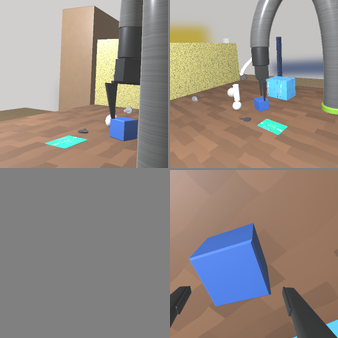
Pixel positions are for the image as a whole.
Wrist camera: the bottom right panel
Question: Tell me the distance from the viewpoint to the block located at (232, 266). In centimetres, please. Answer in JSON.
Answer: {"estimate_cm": 9.9}

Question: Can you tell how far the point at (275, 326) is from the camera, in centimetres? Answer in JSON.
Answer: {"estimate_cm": 19.1}

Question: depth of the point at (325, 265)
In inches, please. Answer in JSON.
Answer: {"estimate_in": 6.0}

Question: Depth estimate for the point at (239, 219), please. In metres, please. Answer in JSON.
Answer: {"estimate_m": 0.132}

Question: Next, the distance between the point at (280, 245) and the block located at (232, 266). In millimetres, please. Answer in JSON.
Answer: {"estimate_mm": 61}

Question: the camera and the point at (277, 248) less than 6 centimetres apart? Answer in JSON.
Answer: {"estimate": false}

